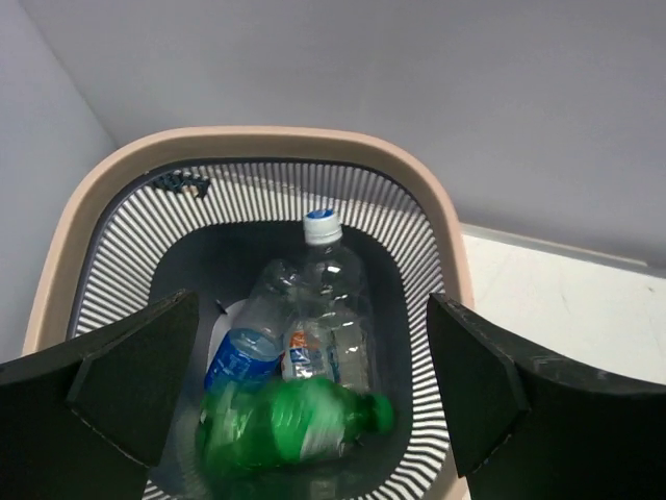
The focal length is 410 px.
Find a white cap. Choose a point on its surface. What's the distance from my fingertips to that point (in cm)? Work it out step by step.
Where the fingertips would meet: pixel (310, 300), depth ≈ 14.9 cm
White cap: pixel (323, 228), depth ≈ 34.0 cm
Forward = object depth - fingertip depth = 34.0 - 14.9 = 19.1 cm
Right of the fingertips ≈ 0.4 cm
Down from the fingertips ≈ -3.8 cm
Total distance = √(forward² + right² + down²) = √(19.1² + 0.4² + (-3.8)²) = 19.5 cm
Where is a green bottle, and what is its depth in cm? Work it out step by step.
Pixel: (297, 421)
Edge pixels: (197, 435), (391, 406)
Size in pixels = √((391 - 197)² + (435 - 406)²) = 196 px
Real size ≈ 16.7 cm
Distance = focal length · real size / size in pixels = 410 · 16.7 / 196 = 34.9 cm
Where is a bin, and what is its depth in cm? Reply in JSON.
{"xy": [190, 207], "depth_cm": 33.4}
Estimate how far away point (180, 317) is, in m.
0.134
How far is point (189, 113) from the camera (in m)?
0.542
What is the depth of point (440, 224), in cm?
27.0
